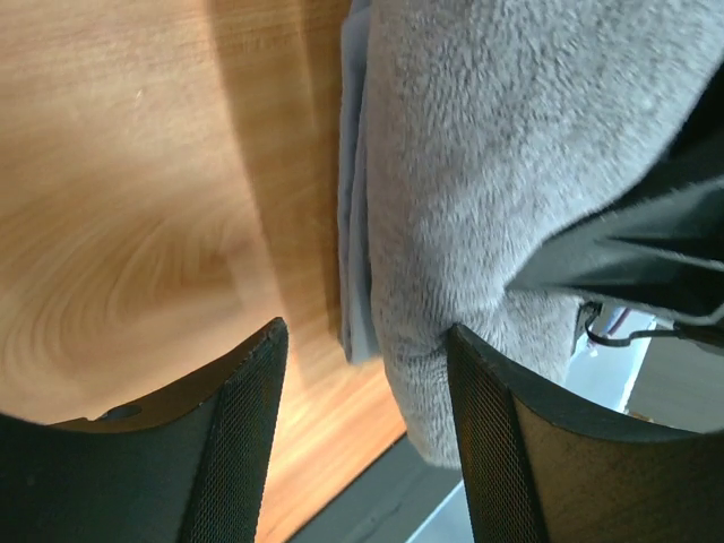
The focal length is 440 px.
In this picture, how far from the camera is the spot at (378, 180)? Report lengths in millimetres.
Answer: around 133mm
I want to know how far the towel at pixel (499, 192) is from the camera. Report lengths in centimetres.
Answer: around 12.2cm
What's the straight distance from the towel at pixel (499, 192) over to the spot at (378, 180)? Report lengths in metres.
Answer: around 0.035m
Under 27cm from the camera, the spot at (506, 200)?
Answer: yep
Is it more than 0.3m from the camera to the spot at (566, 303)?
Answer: nope
